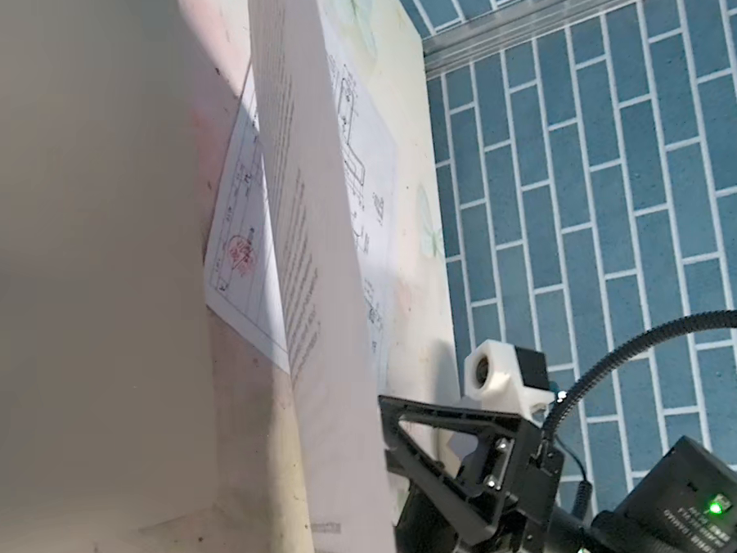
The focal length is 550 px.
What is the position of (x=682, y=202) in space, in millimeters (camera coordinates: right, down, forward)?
(365, -75, 642)

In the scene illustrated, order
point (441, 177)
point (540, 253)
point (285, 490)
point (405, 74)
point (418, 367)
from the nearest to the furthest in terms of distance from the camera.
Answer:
1. point (285, 490)
2. point (418, 367)
3. point (405, 74)
4. point (540, 253)
5. point (441, 177)

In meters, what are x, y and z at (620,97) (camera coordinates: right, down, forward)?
(0.308, -0.197, 0.695)

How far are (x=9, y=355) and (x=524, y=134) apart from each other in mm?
673

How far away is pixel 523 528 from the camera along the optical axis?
244 mm

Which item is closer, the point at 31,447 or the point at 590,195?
the point at 31,447

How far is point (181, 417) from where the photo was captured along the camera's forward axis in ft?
0.765

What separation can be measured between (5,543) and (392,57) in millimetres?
541

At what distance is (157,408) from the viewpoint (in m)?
0.222

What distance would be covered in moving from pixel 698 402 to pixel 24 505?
65.0 centimetres

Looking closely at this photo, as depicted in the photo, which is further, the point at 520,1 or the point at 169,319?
the point at 520,1

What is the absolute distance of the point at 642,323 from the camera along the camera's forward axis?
636mm

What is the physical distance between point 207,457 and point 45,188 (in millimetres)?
119

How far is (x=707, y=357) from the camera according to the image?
0.601 metres

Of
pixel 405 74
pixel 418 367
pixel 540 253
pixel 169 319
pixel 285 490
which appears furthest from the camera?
pixel 540 253

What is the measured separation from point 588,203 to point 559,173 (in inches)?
2.06

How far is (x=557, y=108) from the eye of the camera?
0.726 meters

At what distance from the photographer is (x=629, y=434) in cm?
62.1

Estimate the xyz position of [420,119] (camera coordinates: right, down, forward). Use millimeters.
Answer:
(62, -162, 664)

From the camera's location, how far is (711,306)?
60.9cm

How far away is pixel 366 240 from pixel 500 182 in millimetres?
344

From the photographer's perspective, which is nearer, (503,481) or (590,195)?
(503,481)

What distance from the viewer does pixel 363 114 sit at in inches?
19.59
